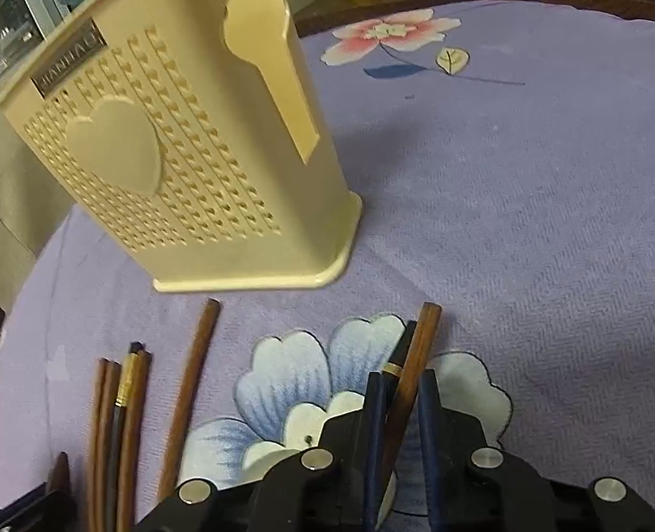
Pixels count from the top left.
Is the point at 475,359 farther from the camera than the point at 547,130, or is it the other way around?
Answer: The point at 547,130
Is the point at 533,81 farther from the camera than the point at 621,471, or is it the other way around?
Answer: The point at 533,81
Is the point at 157,199 farther from the camera than the point at 176,112, or is it the other way around?
Answer: The point at 157,199
How far does the point at 650,99 lie from the point of view of this shot in cm?
Answer: Approx. 17.6 cm
